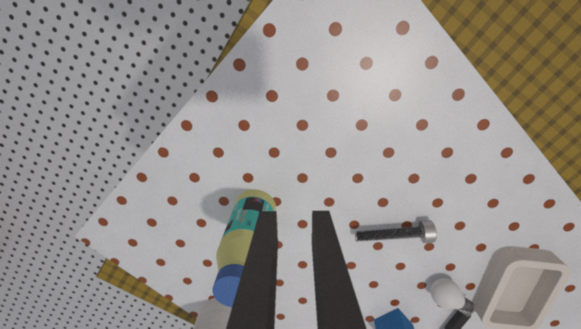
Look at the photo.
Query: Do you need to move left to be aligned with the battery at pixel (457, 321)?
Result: No
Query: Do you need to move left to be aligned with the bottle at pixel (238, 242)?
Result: Yes
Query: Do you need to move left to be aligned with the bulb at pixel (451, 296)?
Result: No
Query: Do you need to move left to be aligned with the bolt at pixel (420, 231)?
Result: No
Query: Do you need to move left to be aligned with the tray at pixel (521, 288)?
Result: No
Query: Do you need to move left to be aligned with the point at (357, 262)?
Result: No
